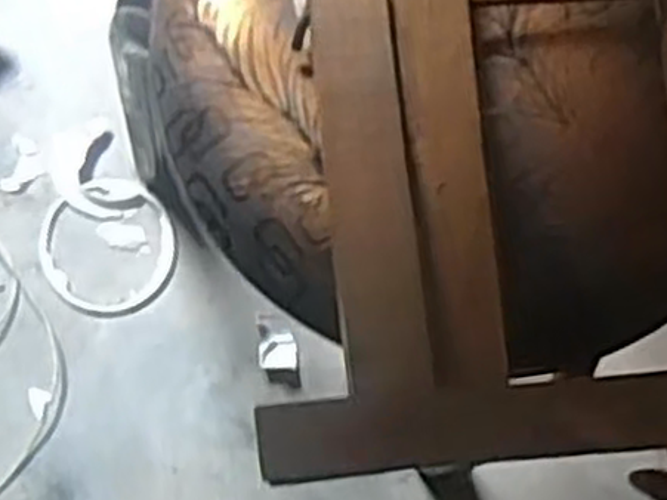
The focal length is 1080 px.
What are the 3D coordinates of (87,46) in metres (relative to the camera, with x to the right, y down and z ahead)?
(-0.232, -0.192, 1.012)

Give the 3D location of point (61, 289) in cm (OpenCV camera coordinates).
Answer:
(-24.4, 3.5, 95.2)

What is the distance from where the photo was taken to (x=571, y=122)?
1.604 feet

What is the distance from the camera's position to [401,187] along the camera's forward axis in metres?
0.449

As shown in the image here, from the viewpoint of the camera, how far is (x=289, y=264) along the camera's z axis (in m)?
0.482

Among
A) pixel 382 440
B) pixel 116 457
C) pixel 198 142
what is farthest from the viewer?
pixel 116 457

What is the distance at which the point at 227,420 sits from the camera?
949 mm

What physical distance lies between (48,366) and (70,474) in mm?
97

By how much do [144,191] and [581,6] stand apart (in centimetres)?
56.2

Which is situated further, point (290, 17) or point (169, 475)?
point (169, 475)

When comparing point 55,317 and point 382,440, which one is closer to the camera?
point 382,440

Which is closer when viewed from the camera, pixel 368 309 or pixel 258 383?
pixel 368 309

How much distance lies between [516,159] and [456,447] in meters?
0.141

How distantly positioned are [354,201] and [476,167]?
0.181 feet

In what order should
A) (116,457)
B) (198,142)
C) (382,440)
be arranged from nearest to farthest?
(382,440) < (198,142) < (116,457)

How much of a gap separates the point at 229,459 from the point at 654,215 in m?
0.547

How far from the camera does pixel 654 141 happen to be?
490 mm

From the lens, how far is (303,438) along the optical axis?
1.346 feet

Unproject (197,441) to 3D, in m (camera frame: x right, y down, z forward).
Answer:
(-0.121, 0.170, 0.944)

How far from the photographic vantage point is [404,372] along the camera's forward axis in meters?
0.420

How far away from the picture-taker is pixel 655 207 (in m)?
0.489

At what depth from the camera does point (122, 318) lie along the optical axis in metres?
0.953
